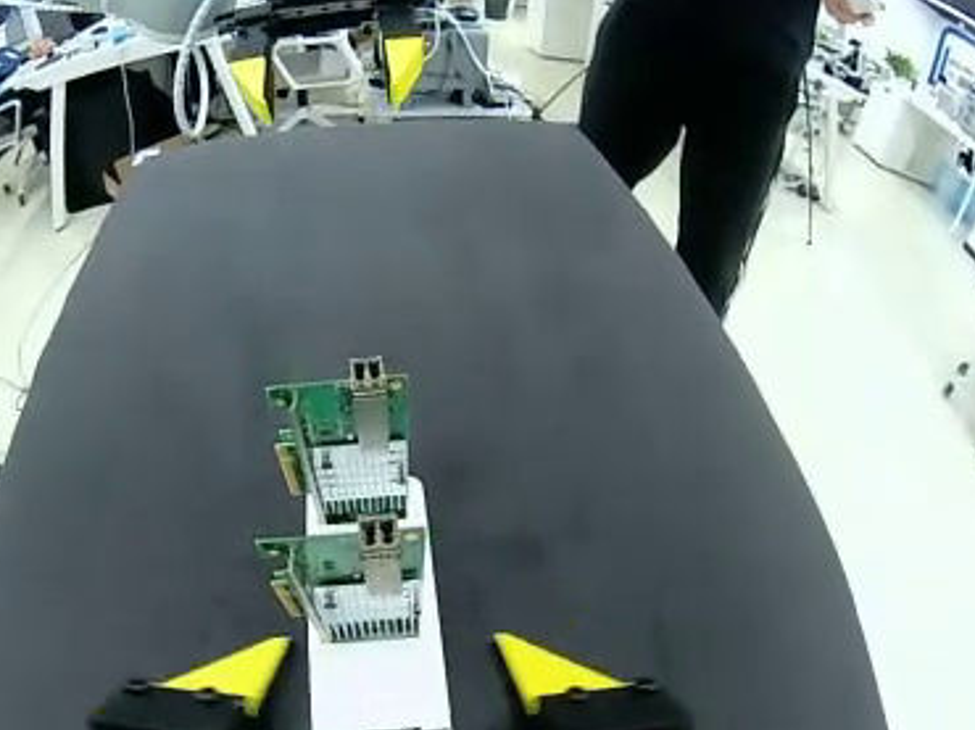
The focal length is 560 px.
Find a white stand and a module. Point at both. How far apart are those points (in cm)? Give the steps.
White stand: at (370, 686), depth ~ 30.6 cm
Module: at (341, 449), depth ~ 28.5 cm
Difference in the image plane ~ 14.0 cm
Depth difference = 30.6 - 28.5 = 2.1 cm
Total distance = sqrt(difference in the image plane**2 + depth difference**2) = sqrt(14.0**2 + 2.1**2) = 14.2 cm
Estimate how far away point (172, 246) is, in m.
0.564
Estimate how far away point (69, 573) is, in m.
0.348
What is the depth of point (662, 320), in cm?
47.5
